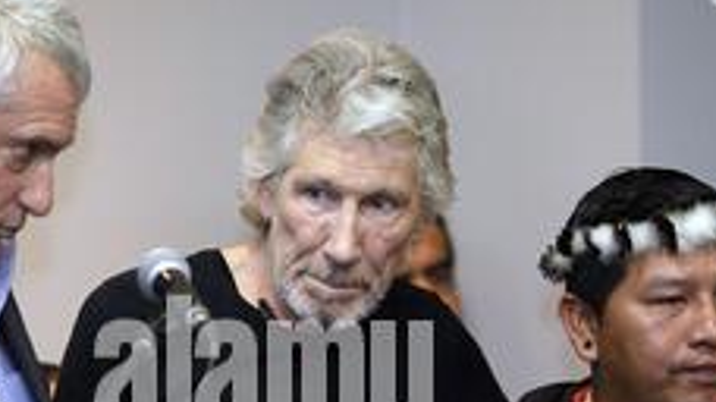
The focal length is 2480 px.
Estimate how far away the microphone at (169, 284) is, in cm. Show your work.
Opposite edges: (161, 247), (191, 325)
True span parallel to the image plane ≈ 9.7 cm
Span in the image = sqrt((191 - 161)^2 + (325 - 247)^2) = 84 px
Depth = focal length * true span / span in the image = 2480 * 9.7 / 84 = 286.4 cm
